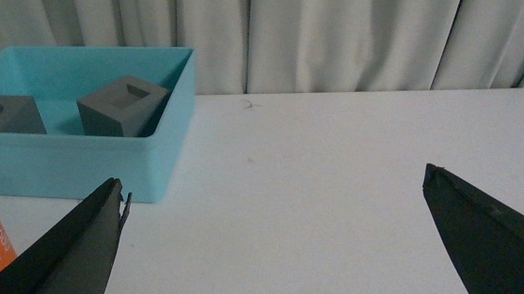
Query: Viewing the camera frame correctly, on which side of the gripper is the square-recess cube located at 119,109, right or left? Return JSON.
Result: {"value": "left"}
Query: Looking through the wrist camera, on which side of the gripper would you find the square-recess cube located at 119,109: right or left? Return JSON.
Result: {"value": "left"}
